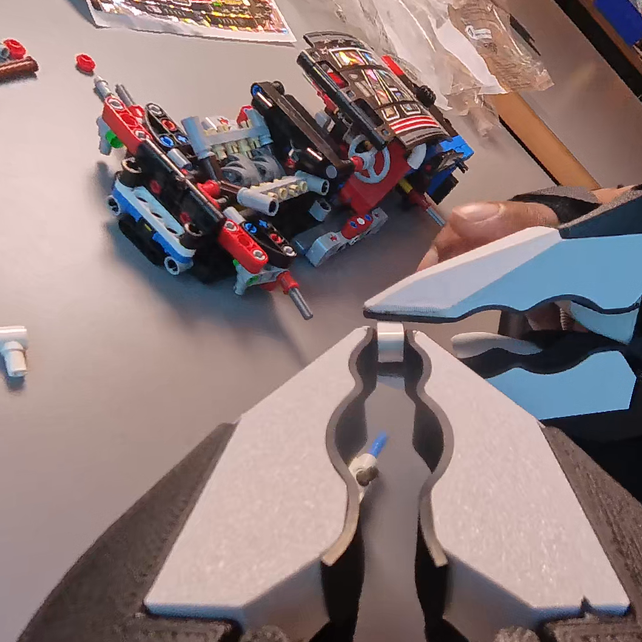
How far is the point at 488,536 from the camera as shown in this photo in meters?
0.067

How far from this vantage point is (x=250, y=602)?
0.204 ft

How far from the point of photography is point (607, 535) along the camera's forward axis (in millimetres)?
64

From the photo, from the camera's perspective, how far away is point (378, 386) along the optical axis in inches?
9.50

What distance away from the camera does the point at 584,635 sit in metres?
0.052

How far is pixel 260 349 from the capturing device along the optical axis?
8.58 inches

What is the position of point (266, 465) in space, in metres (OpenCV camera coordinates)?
(-0.009, 0.026, 0.086)

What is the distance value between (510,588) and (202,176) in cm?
20.4

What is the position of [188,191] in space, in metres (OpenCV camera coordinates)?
(-0.047, -0.046, 0.203)

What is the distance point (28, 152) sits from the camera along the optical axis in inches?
8.72

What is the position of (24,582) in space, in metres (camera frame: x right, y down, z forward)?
(-0.076, 0.070, 0.134)

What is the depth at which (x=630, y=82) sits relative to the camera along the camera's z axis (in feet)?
7.758

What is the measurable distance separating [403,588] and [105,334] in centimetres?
14.7

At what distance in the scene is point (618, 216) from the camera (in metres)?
0.145
